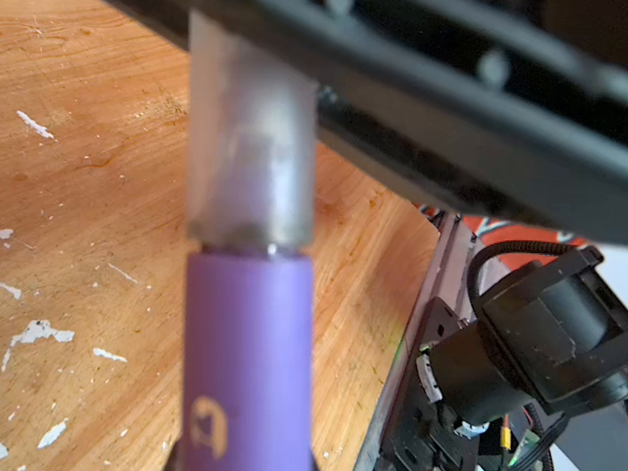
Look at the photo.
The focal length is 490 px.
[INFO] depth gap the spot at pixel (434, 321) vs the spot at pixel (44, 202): 21.2 centimetres
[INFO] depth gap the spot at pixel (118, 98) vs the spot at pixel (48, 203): 9.9 centimetres
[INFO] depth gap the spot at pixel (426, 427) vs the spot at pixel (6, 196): 13.2 centimetres
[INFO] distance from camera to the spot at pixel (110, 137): 34.7 centimetres
